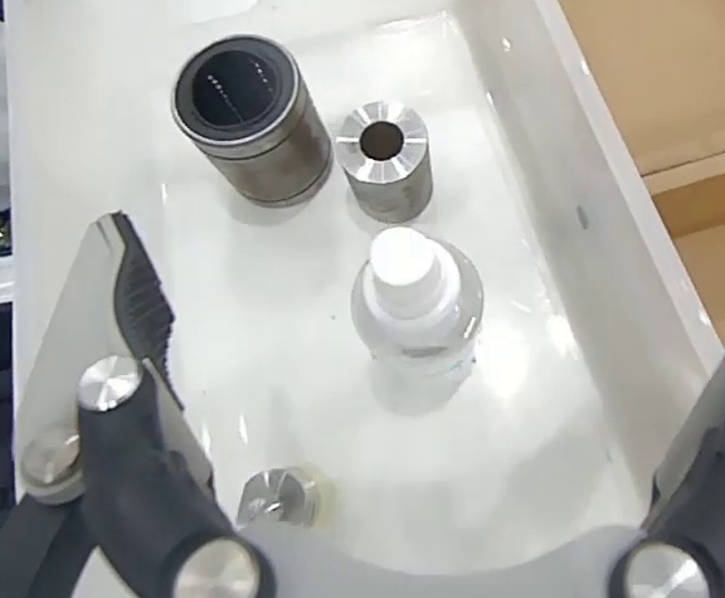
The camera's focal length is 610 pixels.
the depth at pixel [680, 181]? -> 7.9 in
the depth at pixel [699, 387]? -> 6.6 in
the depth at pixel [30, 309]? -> 8.2 in
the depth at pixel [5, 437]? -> 25.1 in
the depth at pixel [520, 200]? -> 10.9 in
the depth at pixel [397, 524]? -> 10.3 in
